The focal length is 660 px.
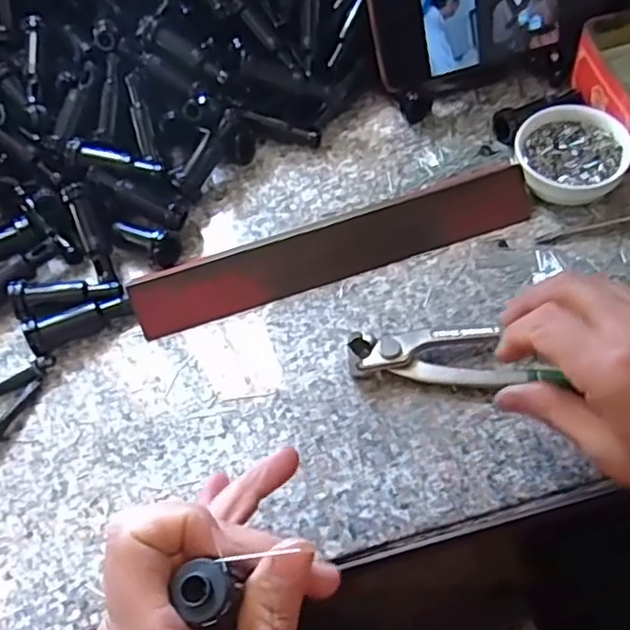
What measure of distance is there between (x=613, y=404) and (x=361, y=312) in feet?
0.608

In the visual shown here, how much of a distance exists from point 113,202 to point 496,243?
259mm

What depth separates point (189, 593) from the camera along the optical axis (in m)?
0.199

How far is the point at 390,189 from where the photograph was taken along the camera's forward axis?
18.35 inches

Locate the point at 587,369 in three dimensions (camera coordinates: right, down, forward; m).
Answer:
(0.112, 0.023, 0.261)

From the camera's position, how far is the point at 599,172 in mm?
424

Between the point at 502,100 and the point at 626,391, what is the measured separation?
0.313 m

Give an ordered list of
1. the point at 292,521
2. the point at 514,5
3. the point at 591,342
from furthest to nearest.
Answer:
the point at 514,5 → the point at 292,521 → the point at 591,342

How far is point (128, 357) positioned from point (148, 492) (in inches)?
3.58

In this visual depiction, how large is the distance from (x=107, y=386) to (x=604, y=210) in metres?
0.341

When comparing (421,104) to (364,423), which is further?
(421,104)

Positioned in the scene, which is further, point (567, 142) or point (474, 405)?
point (567, 142)

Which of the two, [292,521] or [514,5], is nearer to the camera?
[292,521]

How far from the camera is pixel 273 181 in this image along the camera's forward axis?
48.3 cm

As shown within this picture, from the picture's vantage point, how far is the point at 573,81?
1.596 feet

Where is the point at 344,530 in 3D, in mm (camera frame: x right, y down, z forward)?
(17, 115, 339)

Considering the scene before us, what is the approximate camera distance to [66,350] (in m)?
0.424

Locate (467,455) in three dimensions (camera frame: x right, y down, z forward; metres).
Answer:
(0.085, 0.079, 0.353)

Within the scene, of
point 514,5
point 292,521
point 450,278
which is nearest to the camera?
point 292,521

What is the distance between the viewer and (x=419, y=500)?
1.125 feet

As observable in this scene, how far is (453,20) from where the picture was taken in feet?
1.534

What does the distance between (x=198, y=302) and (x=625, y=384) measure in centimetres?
26.1

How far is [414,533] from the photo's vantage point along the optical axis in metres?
0.336
